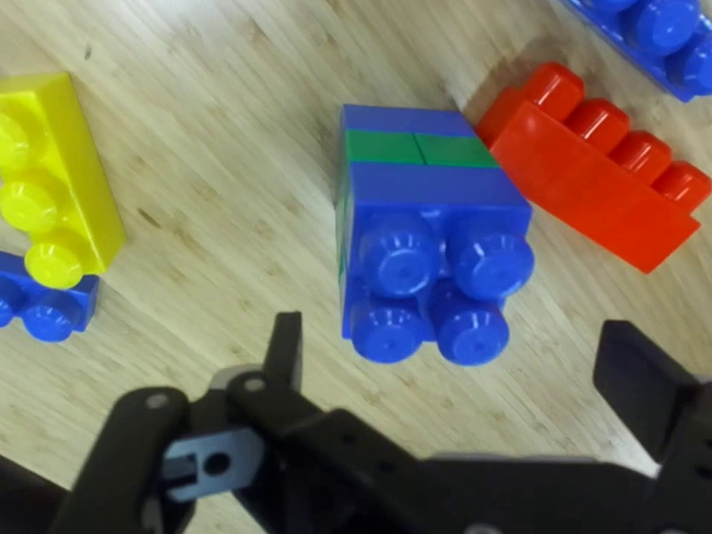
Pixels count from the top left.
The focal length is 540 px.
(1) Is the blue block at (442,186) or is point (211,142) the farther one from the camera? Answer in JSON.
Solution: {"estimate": "point (211,142)"}
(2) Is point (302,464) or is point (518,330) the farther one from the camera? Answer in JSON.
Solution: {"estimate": "point (518,330)"}
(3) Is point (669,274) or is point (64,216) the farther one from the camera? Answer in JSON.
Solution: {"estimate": "point (669,274)"}
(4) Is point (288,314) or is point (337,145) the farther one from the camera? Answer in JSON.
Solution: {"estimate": "point (337,145)"}
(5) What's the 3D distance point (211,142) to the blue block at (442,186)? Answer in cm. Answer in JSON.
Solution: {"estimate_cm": 14.9}
